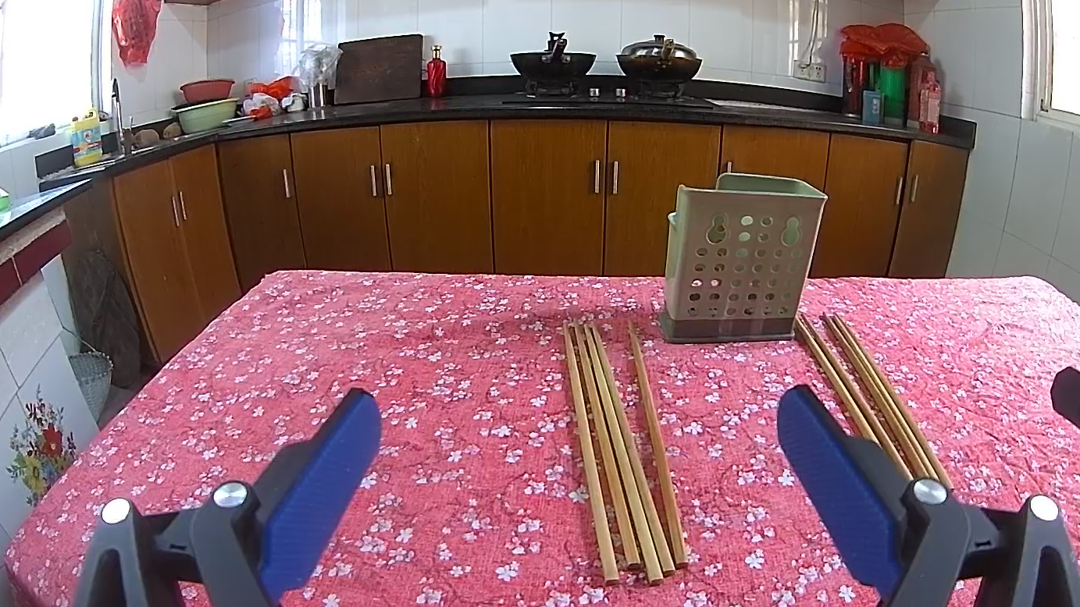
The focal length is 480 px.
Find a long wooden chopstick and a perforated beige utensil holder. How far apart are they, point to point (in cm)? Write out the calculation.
Long wooden chopstick: at (638, 358), depth ≈ 38.9 cm
Perforated beige utensil holder: at (742, 239), depth ≈ 38.6 cm
Gap in the image plane ≈ 13.2 cm
Depth gap = 38.9 − 38.6 = 0.3 cm
Straight-line distance = √(gap in the image plane² + depth gap²) = √(13.2² + 0.3²) = 13.2 cm
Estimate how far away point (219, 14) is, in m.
1.756
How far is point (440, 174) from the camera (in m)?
1.521
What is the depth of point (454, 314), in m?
0.457
